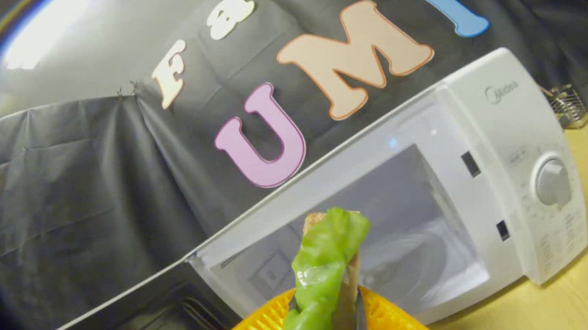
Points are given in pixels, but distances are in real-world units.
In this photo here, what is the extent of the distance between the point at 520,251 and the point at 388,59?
0.586 metres

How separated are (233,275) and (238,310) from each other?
0.050m

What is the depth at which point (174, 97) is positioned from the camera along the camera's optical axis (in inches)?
34.41

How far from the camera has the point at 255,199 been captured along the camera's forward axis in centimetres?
74.1

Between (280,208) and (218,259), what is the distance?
0.104m

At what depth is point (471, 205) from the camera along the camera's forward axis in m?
0.137

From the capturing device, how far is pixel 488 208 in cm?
13.3

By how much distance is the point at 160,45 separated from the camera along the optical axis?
0.948 metres

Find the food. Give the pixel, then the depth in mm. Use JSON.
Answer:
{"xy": [321, 287], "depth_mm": 97}

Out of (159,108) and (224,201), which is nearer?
(224,201)

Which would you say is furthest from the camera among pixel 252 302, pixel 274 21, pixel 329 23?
pixel 274 21

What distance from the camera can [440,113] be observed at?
137 millimetres

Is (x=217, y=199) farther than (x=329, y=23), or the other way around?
(x=217, y=199)

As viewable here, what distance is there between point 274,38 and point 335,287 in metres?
0.779

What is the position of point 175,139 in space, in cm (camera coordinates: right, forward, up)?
(-48.4, 87.6, 12.7)

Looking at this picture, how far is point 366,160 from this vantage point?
6.47 inches

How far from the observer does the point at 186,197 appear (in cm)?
87.5

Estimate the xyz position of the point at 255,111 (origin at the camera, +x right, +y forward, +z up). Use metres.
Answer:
(-0.122, 0.707, 0.187)
